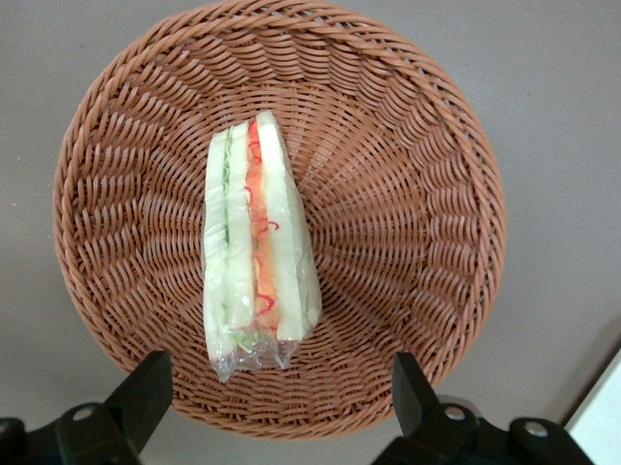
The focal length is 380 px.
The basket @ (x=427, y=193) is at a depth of 26.9 centimeters.
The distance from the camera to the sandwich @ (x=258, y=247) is 19.4 centimeters.
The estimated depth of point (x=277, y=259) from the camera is 19.0 centimeters.
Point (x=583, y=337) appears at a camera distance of 29.7 centimeters.
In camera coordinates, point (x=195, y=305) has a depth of 30.1 centimeters.
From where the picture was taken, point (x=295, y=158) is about 26.5 centimeters away.
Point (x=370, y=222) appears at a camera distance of 27.3 centimeters.
